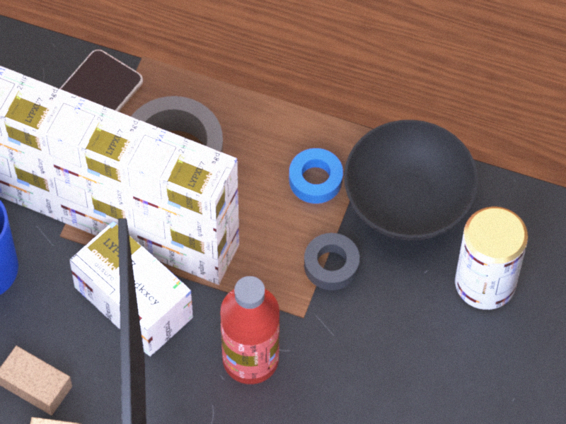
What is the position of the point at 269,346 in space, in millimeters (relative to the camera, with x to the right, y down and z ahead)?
(-14, 138, 2184)

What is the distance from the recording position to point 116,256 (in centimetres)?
224.0

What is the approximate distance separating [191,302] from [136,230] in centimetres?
9.8

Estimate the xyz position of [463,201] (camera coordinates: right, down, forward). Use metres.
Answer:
(0.197, -0.011, 2.326)

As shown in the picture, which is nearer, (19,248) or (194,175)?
(194,175)

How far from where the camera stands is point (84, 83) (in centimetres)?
241.0

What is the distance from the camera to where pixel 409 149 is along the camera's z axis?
2365 mm

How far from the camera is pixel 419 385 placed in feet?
7.398

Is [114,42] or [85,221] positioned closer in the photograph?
[85,221]

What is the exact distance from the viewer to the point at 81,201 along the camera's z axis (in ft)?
7.442

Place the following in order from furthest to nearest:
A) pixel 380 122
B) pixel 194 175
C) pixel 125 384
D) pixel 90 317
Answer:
pixel 380 122, pixel 90 317, pixel 194 175, pixel 125 384

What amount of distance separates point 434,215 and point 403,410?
23.2 centimetres

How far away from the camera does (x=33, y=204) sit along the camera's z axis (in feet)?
7.643

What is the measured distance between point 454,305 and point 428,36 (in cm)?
111.3

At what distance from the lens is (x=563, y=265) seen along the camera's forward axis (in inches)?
91.37

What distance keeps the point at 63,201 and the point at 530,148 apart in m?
1.147

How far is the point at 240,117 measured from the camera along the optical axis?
2.400m

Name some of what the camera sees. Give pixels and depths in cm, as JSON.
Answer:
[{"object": "bowl", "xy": [410, 179], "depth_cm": 236.1}, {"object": "can", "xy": [491, 257], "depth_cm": 218.9}]
